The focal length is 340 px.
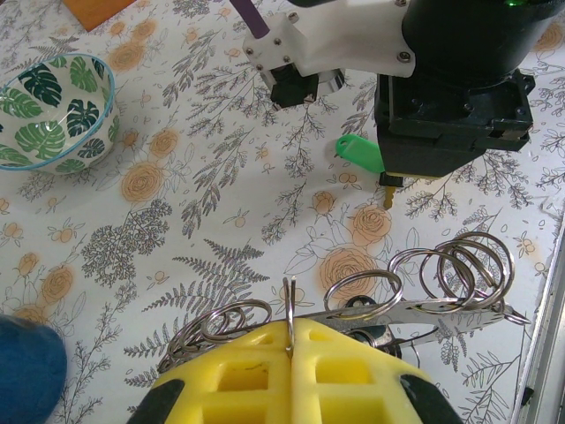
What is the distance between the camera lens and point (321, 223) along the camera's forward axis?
0.254 metres

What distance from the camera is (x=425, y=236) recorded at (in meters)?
0.235

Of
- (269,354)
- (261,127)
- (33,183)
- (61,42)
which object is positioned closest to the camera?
(269,354)

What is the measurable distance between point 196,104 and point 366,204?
19.0cm

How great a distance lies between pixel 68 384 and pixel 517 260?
1.036 ft

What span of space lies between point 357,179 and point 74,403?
0.838ft

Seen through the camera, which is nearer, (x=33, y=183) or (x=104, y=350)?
(x=104, y=350)

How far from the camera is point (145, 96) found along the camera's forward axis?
347 mm

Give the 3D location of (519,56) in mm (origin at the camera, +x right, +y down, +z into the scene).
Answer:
(96, -64, 140)

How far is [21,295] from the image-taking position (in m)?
0.277

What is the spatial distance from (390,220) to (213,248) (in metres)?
0.133

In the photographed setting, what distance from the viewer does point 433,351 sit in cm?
20.6

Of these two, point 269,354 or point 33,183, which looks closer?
point 269,354

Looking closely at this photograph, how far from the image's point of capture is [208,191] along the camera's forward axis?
0.284m

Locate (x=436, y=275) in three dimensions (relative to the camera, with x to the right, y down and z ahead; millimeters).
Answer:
(98, 40, 221)

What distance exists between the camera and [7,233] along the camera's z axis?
0.307 meters

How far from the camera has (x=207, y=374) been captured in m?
0.066
